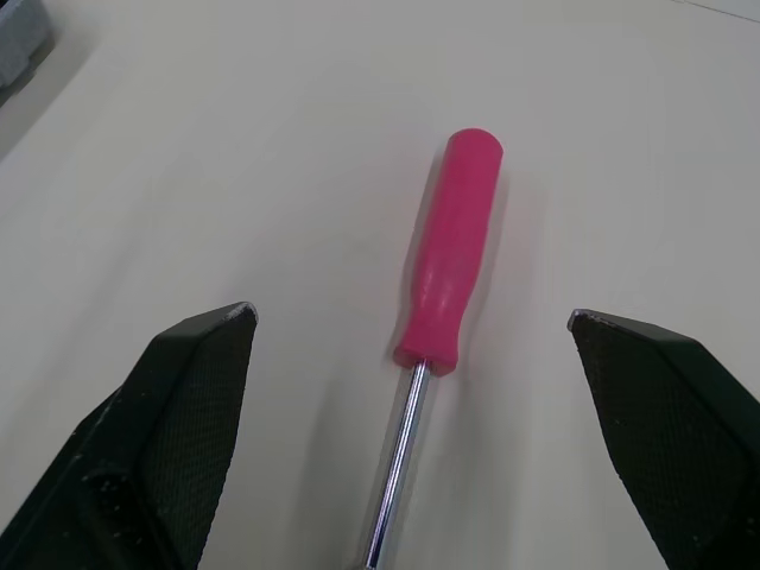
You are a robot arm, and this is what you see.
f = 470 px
Query: Could you tell me the width of the pink handle?
Result: 2.0 centimeters
Query: Guess how far the pink handle is from the lens.
Result: 14.8 centimeters
